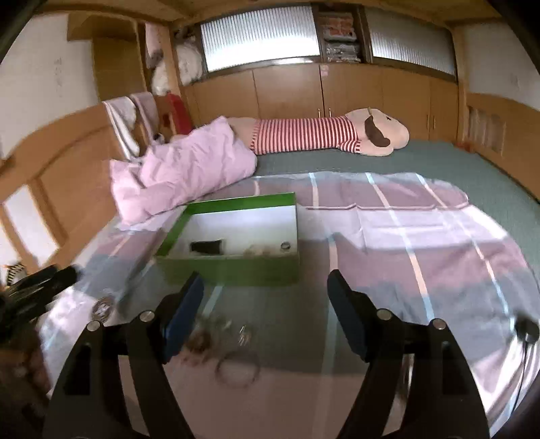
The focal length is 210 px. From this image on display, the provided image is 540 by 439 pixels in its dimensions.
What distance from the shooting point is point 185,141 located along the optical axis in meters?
0.735

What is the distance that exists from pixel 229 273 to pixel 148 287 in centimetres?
20.0

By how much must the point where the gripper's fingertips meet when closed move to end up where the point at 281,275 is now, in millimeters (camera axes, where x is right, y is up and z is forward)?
(24, -56, 209)

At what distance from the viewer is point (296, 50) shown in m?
0.926

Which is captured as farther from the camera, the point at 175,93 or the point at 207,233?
the point at 175,93

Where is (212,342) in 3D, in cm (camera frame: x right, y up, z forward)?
(-8.4, -18.9, 27.2)

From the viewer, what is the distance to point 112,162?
0.607m

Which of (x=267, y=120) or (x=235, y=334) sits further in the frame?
(x=267, y=120)

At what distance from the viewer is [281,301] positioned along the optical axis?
0.324 m

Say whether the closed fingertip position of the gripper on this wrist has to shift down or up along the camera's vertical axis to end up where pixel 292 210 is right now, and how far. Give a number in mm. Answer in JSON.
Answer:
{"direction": "up", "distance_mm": 58}

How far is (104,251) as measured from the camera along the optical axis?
0.504m

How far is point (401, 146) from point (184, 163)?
0.984 m

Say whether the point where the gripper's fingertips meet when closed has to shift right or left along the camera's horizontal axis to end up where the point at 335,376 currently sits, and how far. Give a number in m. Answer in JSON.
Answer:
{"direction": "right", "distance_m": 0.089}

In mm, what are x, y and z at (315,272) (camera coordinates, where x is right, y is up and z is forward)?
(88, -96, 365)

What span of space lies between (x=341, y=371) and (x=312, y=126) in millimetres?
999

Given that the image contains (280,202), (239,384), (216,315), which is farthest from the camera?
(280,202)

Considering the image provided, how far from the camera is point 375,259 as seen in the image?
1.155 ft

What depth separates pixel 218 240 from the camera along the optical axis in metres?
0.436

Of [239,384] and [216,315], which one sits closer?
[239,384]

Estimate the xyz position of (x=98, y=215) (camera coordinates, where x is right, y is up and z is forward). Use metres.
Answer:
(-0.600, 0.016, 0.562)

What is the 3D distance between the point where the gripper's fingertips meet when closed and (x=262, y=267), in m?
0.205

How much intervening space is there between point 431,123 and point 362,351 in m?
1.553

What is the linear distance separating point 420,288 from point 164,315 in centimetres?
38.0

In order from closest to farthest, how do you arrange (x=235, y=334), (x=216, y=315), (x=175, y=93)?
(x=235, y=334)
(x=216, y=315)
(x=175, y=93)

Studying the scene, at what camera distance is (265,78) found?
3.271 ft

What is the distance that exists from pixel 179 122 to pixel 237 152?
0.617 meters

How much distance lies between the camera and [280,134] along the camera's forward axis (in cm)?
95.9
